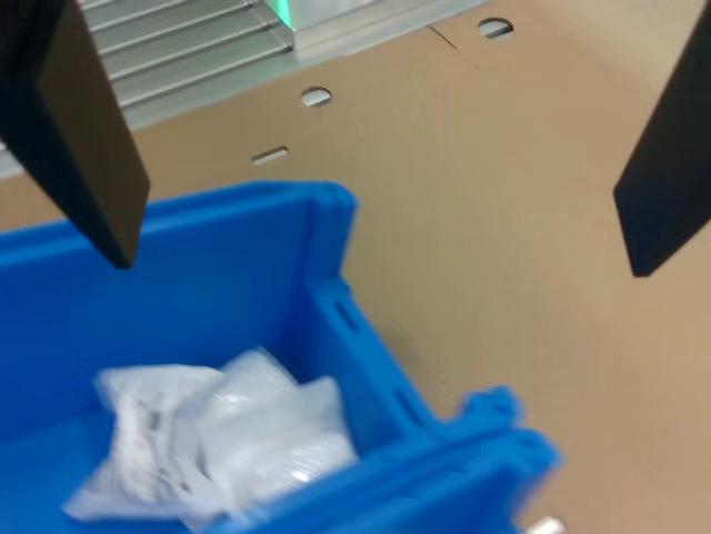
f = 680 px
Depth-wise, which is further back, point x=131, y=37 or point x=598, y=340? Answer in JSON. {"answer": "point x=131, y=37"}
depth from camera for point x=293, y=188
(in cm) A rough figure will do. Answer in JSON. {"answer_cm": 32}
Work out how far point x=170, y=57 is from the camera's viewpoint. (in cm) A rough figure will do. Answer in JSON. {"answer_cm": 59}
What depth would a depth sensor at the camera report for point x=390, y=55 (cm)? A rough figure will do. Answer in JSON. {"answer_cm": 58}
